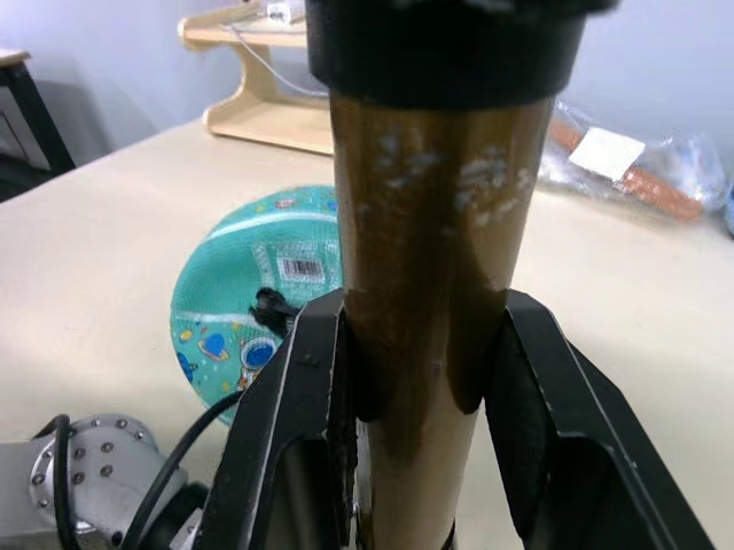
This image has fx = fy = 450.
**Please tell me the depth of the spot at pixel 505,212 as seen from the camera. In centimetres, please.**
5.8 centimetres.

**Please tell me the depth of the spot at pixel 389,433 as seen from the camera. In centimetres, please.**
8.2 centimetres.

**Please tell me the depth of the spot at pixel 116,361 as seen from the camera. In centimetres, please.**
36.4 centimetres.

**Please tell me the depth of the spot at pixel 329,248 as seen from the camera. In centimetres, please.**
23.1 centimetres.

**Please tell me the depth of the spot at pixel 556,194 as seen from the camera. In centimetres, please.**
53.1 centimetres.

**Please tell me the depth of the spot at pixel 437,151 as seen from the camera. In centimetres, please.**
5.4 centimetres.

